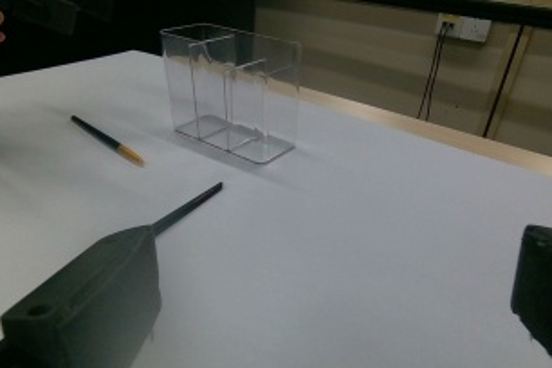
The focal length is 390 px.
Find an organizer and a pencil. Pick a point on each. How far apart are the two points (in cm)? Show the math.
Organizer: pixel (228, 107), depth ~ 35.4 cm
Pencil: pixel (96, 132), depth ~ 39.6 cm
Difference in the image plane ~ 14.2 cm
Depth difference = 39.6 - 35.4 = 4.2 cm
Total distance = sqrt(difference in the image plane**2 + depth difference**2) = sqrt(14.2**2 + 4.2**2) = 14.8 cm
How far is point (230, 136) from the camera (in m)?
0.37
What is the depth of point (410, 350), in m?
0.21
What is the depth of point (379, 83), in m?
1.54
